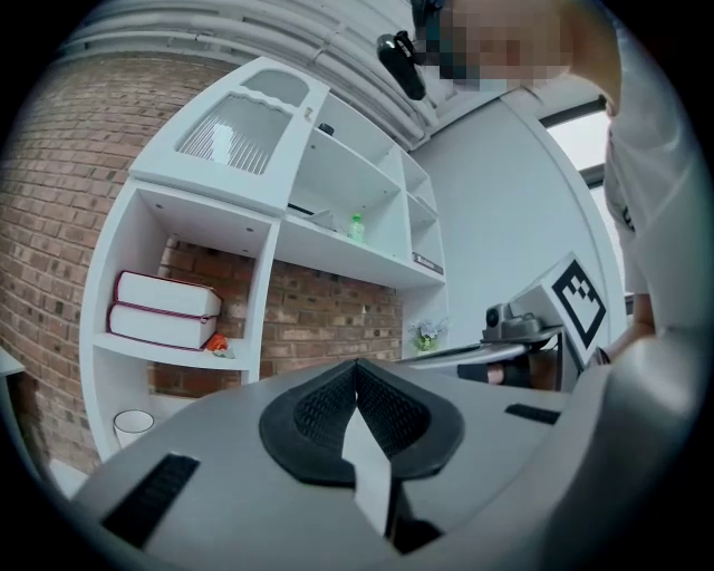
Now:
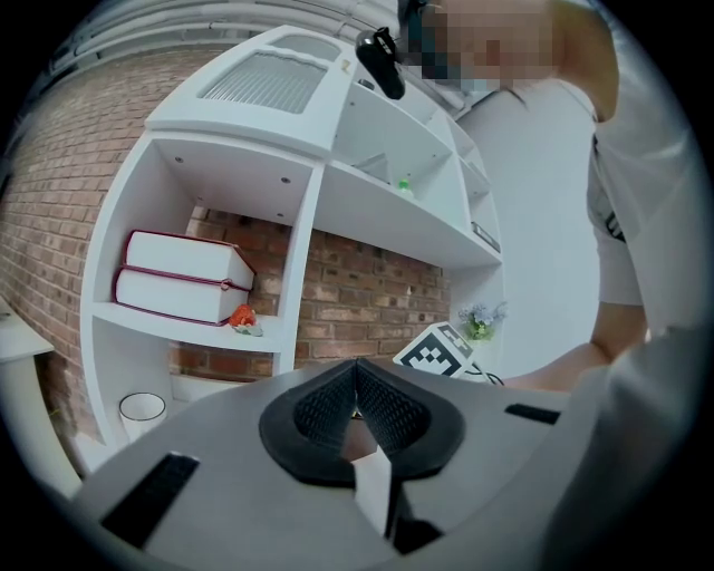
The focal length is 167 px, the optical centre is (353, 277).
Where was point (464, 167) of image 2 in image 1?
[411, 202]
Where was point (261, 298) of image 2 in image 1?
[228, 322]
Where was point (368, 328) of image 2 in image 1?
[327, 345]
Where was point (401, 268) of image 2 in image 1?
[356, 290]
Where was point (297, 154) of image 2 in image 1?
[258, 212]
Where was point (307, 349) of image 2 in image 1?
[271, 367]
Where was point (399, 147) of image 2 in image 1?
[354, 185]
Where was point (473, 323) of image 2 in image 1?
[420, 337]
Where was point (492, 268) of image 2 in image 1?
[437, 287]
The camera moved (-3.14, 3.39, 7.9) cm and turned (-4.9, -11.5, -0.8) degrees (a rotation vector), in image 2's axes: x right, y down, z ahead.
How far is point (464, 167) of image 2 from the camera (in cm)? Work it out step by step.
Match in image 1: (411, 202)
Lens distortion: too large to triangulate
Depth ≈ 48.2 cm
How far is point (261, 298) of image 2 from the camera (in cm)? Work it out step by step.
Match in image 1: (228, 322)
Lens distortion: too large to triangulate
Depth ≈ 43.1 cm
